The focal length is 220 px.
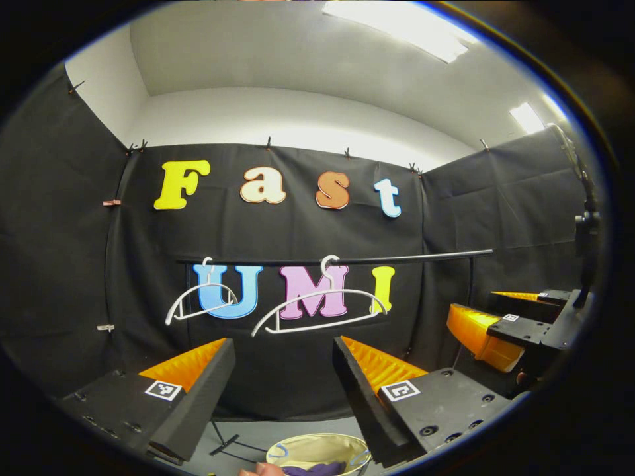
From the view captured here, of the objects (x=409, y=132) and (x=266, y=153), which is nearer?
(x=266, y=153)

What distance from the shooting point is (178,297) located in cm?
78.0

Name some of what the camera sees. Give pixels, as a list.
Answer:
- hamper (286, 451)

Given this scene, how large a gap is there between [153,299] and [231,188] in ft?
2.39

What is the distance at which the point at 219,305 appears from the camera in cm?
81.2

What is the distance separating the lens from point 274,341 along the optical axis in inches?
32.54

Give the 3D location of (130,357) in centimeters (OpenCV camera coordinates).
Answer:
(-93.3, 72.1, 59.3)

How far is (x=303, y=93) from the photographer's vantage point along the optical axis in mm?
1499

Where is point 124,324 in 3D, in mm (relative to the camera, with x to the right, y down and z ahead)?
(-936, 504, 634)

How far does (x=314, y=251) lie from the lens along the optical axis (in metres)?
0.94

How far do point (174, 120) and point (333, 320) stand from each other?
1.76 meters

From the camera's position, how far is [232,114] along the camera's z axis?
46.04 inches

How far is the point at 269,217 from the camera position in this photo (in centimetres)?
92.5

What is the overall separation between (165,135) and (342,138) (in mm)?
1268

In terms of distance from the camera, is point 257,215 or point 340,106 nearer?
point 257,215

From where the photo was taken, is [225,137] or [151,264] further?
[225,137]

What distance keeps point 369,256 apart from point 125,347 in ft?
4.50

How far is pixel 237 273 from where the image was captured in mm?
856
